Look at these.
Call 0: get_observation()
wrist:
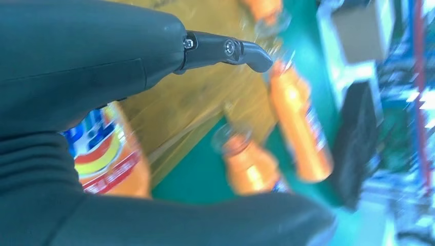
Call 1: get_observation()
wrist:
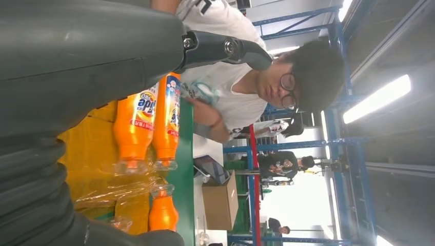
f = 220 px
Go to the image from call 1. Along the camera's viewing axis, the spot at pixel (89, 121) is 40.6 centimeters out.
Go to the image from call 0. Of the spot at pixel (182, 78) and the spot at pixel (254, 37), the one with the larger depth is the spot at pixel (254, 37).
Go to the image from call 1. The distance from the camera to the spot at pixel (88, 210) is 38.5 centimeters.
